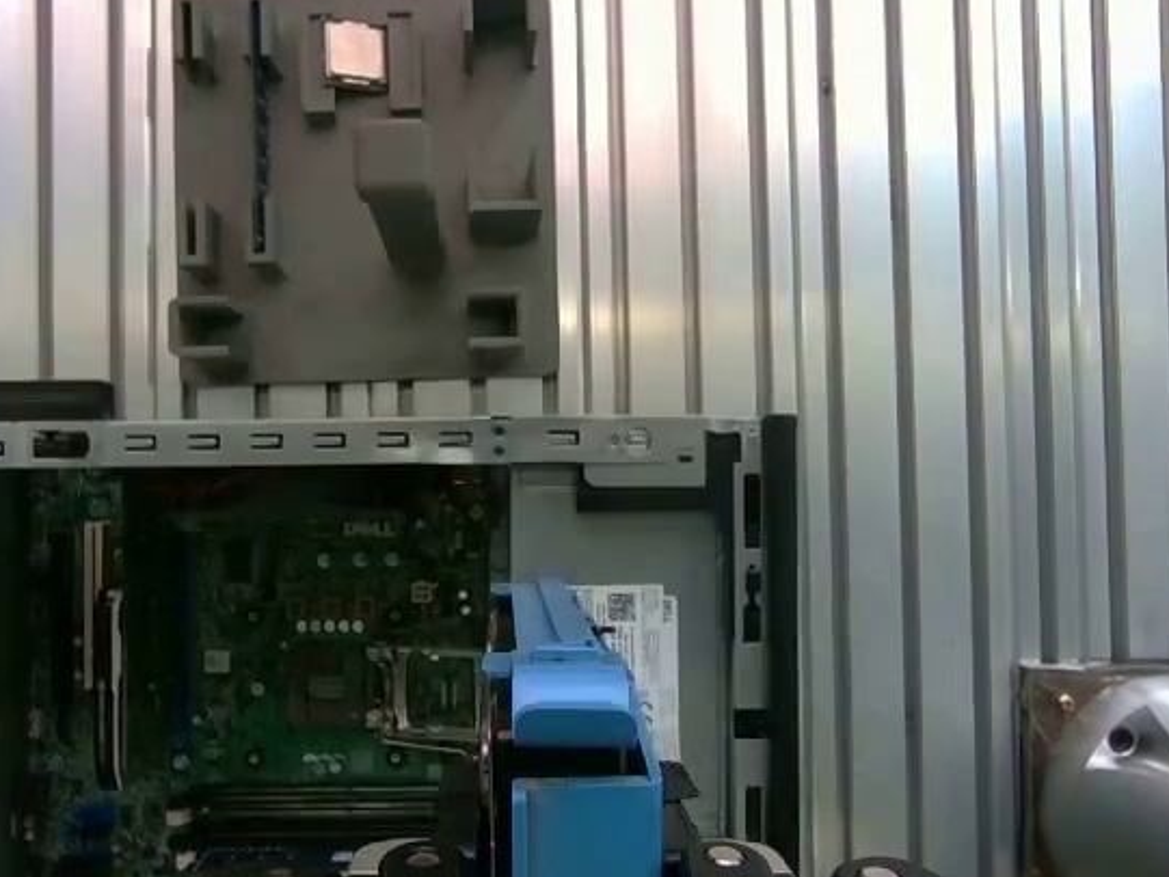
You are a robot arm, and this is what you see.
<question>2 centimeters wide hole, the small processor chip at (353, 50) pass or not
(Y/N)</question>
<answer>N.</answer>
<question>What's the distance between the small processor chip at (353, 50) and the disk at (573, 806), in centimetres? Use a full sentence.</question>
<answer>The distance from the small processor chip at (353, 50) to the disk at (573, 806) is 44.9 centimeters.</answer>
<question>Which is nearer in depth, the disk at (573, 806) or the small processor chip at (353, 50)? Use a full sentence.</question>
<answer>For the disk at (573, 806) versus the small processor chip at (353, 50), closer to the camera is the disk.</answer>
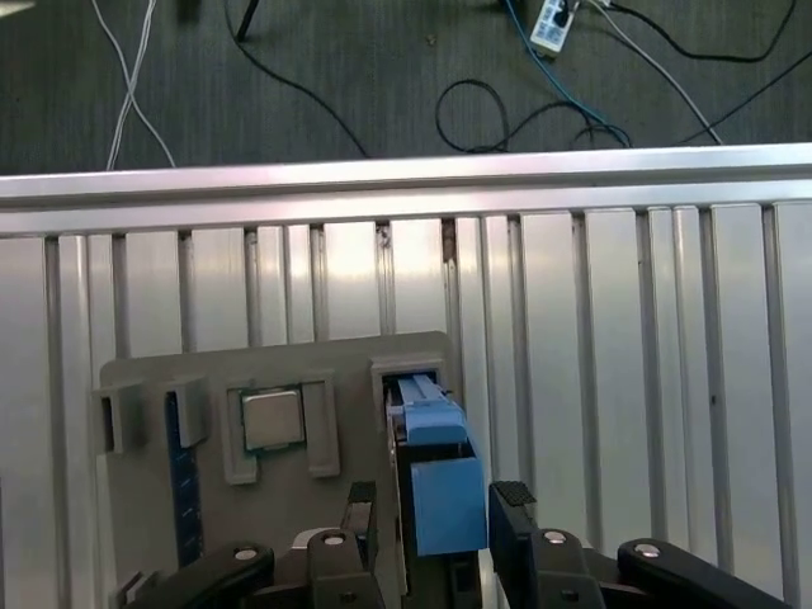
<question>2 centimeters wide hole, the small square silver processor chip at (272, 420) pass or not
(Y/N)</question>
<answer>N.</answer>
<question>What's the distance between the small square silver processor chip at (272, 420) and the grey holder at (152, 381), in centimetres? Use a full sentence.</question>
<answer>The distance from the small square silver processor chip at (272, 420) to the grey holder at (152, 381) is 7.5 centimeters.</answer>
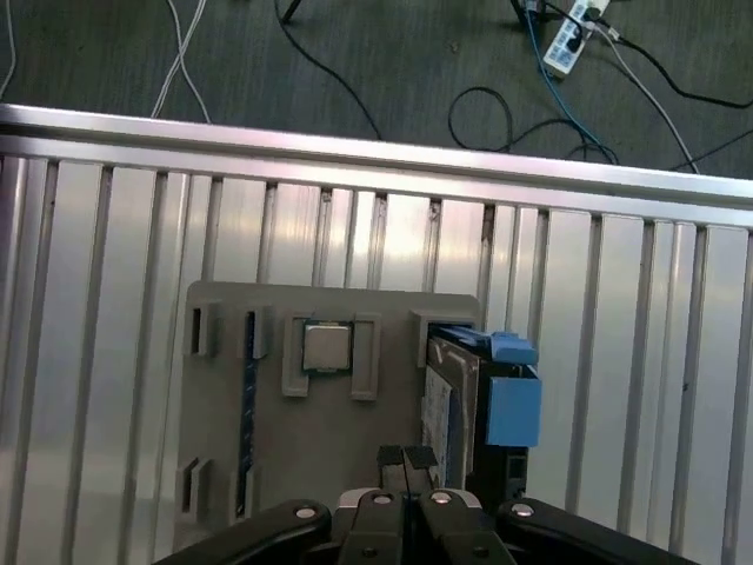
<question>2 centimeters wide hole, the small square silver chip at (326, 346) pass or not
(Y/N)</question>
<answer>N.</answer>
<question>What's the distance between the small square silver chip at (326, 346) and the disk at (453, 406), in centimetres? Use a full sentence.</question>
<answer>The distance from the small square silver chip at (326, 346) to the disk at (453, 406) is 12.6 centimeters.</answer>
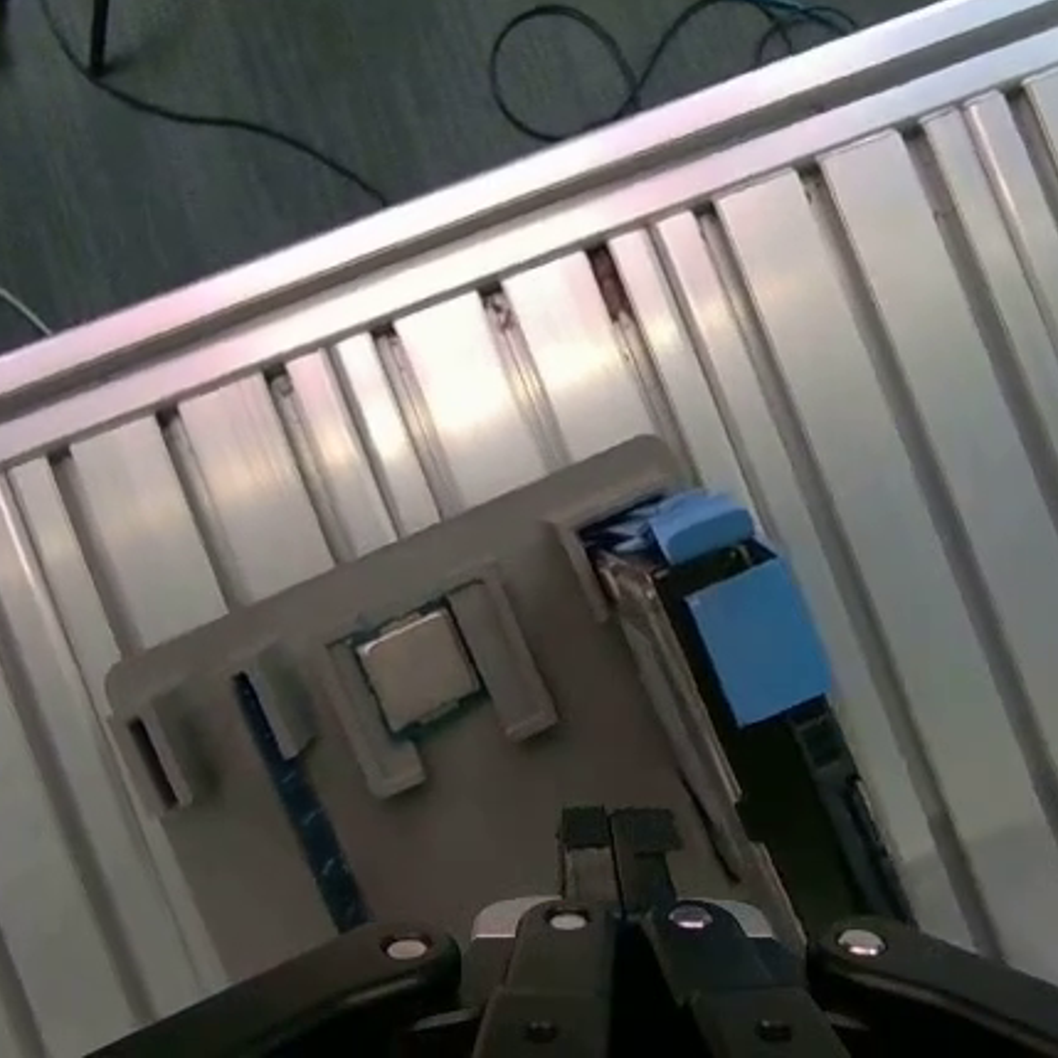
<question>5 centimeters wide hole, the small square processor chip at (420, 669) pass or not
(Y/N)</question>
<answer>Y.</answer>
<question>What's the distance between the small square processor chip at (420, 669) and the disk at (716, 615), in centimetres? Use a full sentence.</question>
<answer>The distance from the small square processor chip at (420, 669) to the disk at (716, 615) is 16.1 centimeters.</answer>
